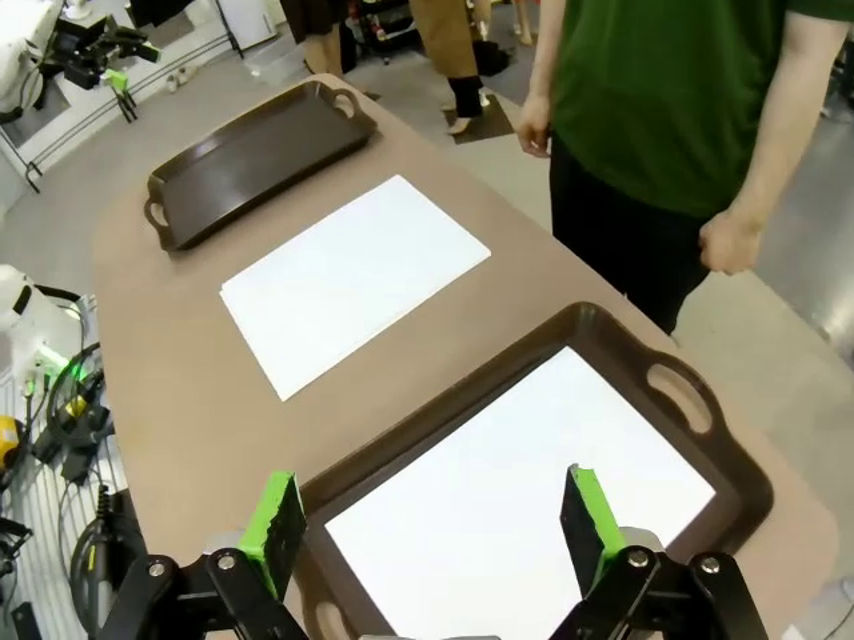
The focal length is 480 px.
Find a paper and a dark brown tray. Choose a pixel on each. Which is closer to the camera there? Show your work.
Paper: pixel (339, 283), depth ≈ 58.0 cm
Dark brown tray: pixel (280, 143), depth ≈ 77.8 cm
Depths: 58.0 < 77.8
Closer to the camera: paper
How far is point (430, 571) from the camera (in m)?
0.381
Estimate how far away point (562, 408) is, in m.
0.444
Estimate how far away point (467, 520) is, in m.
0.401
